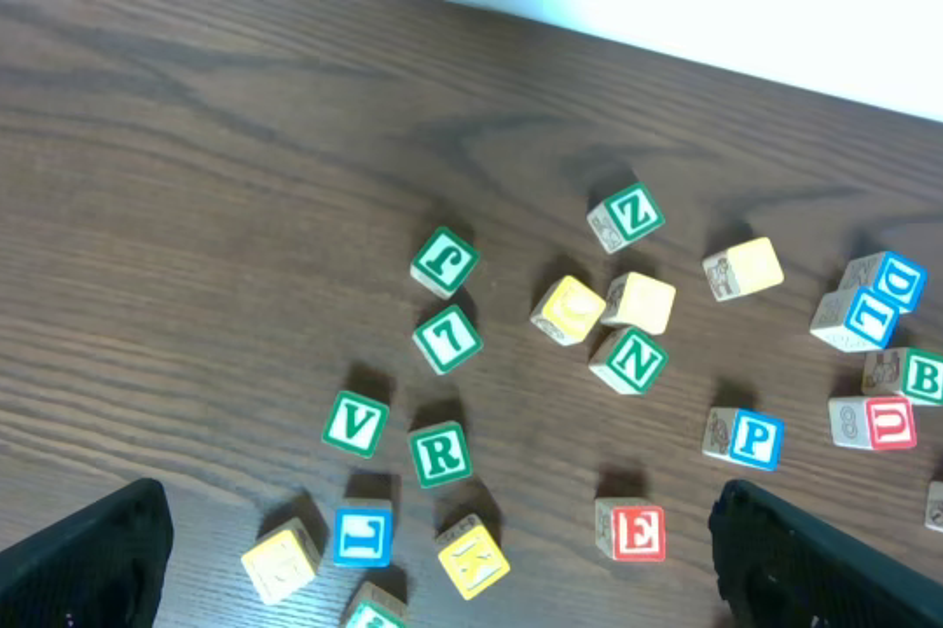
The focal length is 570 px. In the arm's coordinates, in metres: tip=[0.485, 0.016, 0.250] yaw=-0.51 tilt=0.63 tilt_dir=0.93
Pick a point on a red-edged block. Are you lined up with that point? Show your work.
Red-edged block: at (891, 421)
Where the gripper would land if it went straight down: (393, 438)
Gap right in the picture ≈ 0.301 m
Gap up in the picture ≈ 0.011 m
Picture right, in the arm's axes = (cos(yaw), sin(yaw)) = (cos(-0.51), sin(-0.51)) = (0.873, -0.488)
Picture up, in the arm's axes = (-sin(yaw), cos(yaw)) = (0.488, 0.873)
Move = gap right × picture right + gap up × picture up = 0.301 × (0.873, -0.488) + 0.011 × (0.488, 0.873) = (0.268, -0.137) m
Target = tip + move = (0.485, 0.016) + (0.268, -0.137) = (0.753, -0.121) m
Distance to move = √(0.268² + (-0.137)²) = 0.301 m
Lined up (within 0.02 m)? 0.301 ≥ 0.02, so no
